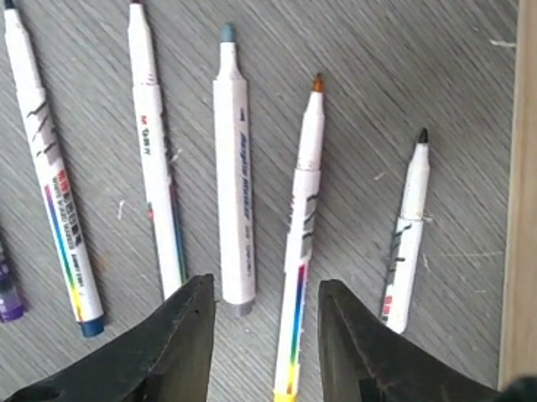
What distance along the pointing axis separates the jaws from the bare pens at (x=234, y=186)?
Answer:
Approximately 6.8 cm.
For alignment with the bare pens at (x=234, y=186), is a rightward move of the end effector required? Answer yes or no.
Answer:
No.
